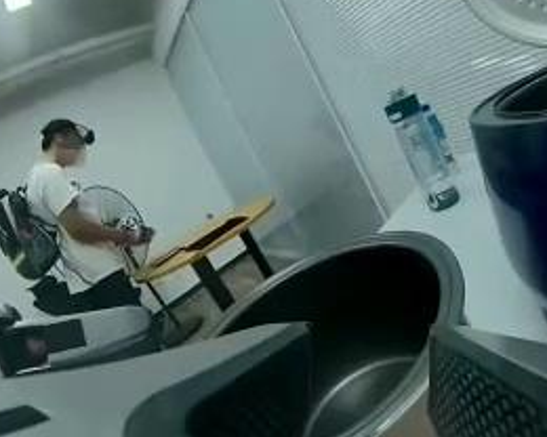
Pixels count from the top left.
Input: Give me the range from the camera to the surface at (489, 87). Tell me briefly.
Output: Its depth is about 87 centimetres.
Input: Between the surface at (139, 26) and the surface at (360, 11), what's closest to the camera? Tell me briefly.
Output: The surface at (360, 11), by the look of it.
Input: Find the distance between the surface at (247, 215) and the camera. Tell me briefly.
Output: The camera is 186 centimetres from the surface at (247, 215).
